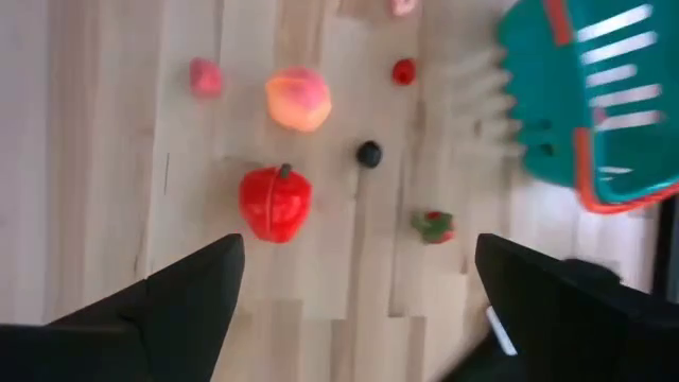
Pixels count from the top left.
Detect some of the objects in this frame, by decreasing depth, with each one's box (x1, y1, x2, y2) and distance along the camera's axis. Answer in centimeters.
teal plastic basket: [500, 0, 679, 204], 37.9 cm
red raspberry: [393, 58, 416, 86], 31.8 cm
black berry: [356, 141, 382, 169], 31.0 cm
pink fruit: [190, 58, 222, 98], 27.5 cm
peach: [266, 68, 332, 133], 26.8 cm
red bell pepper: [239, 164, 312, 243], 26.3 cm

